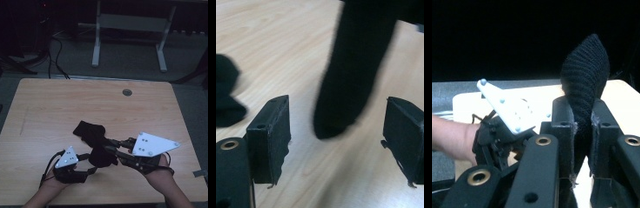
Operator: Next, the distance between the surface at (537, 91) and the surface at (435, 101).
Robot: 114.9 cm
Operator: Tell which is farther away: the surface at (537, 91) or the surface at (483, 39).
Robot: the surface at (483, 39)
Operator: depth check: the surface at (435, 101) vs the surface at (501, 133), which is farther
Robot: the surface at (435, 101)
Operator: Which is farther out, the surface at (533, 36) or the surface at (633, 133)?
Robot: the surface at (533, 36)
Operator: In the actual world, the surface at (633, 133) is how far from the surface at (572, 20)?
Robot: 92.2 cm
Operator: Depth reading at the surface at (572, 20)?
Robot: 116.8 cm
